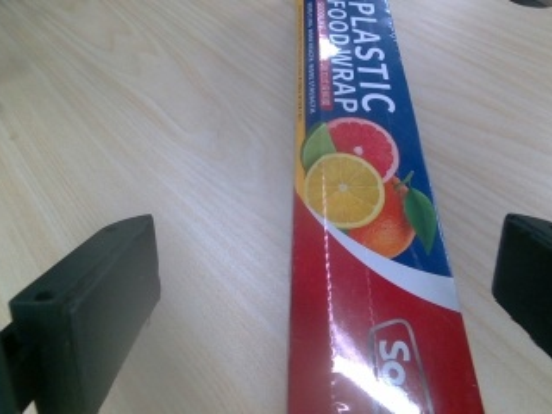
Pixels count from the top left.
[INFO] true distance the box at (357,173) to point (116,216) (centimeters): 13.2
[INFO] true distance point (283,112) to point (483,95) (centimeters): 12.5
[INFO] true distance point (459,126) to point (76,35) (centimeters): 29.0
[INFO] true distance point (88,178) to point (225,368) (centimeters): 13.3
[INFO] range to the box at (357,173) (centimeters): 13.4
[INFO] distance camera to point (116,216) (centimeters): 20.0
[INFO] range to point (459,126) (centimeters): 21.5
